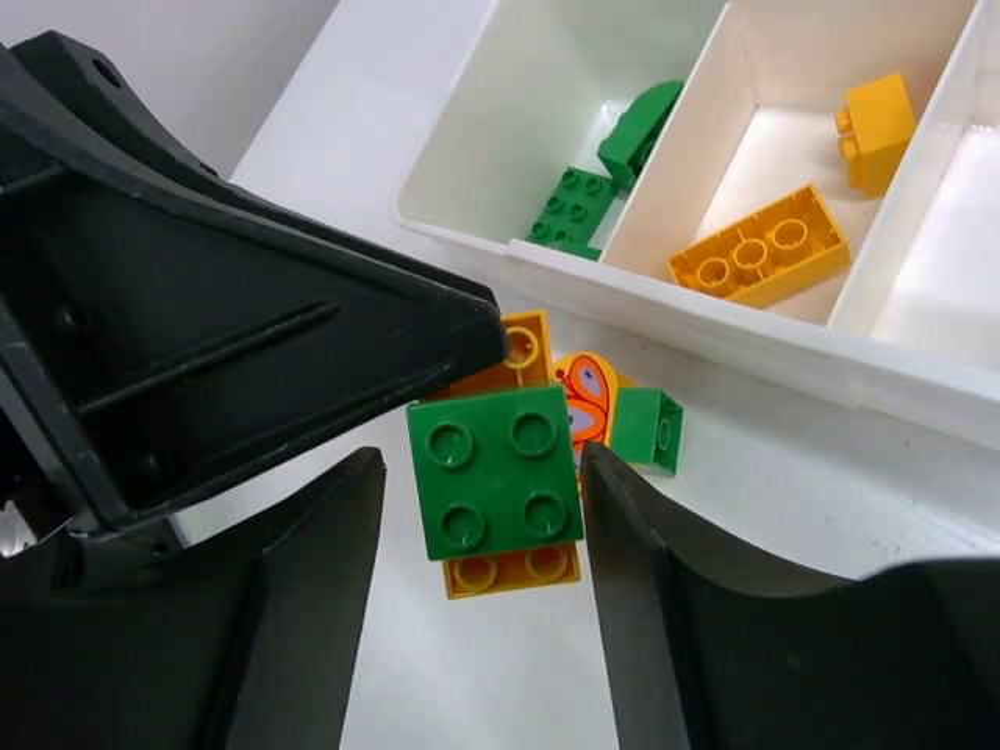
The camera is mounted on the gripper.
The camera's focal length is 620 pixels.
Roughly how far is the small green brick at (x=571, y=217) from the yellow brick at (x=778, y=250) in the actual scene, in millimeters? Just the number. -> 109
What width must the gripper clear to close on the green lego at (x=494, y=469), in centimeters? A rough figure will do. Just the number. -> 3
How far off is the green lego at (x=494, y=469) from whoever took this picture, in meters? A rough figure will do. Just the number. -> 0.12
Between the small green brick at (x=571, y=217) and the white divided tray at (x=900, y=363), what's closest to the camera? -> white divided tray
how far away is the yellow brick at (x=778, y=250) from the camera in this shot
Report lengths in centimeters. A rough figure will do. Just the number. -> 24
